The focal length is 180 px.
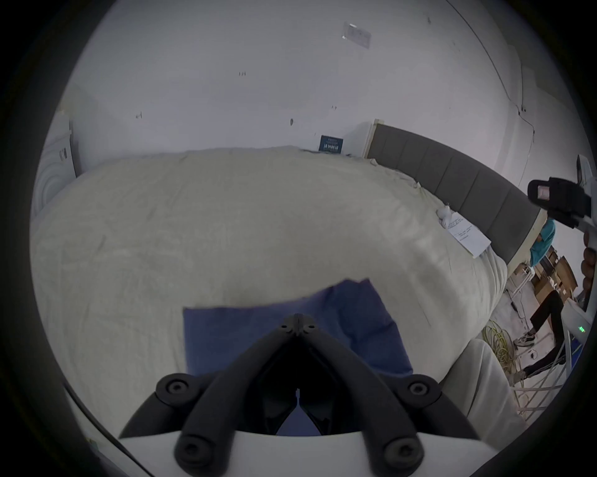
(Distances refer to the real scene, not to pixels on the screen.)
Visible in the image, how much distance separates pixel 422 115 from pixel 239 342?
1998 mm

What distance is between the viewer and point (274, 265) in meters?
0.270

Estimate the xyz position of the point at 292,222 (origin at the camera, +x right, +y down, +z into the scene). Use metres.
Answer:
(-0.013, -0.033, 0.362)

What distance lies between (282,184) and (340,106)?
93.6 centimetres

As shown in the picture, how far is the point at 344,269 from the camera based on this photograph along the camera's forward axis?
0.291 meters

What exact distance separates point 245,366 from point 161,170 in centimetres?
73.6

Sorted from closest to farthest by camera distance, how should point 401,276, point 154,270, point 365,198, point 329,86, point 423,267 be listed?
point 154,270 < point 401,276 < point 423,267 < point 365,198 < point 329,86

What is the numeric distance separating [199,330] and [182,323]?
0.030 metres

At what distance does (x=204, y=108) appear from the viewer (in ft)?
2.420

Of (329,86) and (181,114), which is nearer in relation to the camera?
(181,114)

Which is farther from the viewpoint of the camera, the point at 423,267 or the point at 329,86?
the point at 329,86

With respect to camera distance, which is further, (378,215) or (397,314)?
(378,215)

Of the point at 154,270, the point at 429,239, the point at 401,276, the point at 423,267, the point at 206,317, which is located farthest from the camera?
the point at 429,239

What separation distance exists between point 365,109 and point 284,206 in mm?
1186

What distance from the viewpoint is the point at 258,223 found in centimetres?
33.9

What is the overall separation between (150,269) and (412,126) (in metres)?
1.911

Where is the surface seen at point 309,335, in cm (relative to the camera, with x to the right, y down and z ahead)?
(0.5, 4.9, 8.0)

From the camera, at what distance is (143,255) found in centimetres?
22.0

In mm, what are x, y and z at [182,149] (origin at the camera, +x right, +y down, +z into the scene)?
(-717, -550, 840)

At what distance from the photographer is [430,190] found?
70.7cm

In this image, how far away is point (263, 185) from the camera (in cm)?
47.6

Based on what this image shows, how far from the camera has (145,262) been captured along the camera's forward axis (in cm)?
21.2

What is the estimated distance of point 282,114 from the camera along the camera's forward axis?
915mm
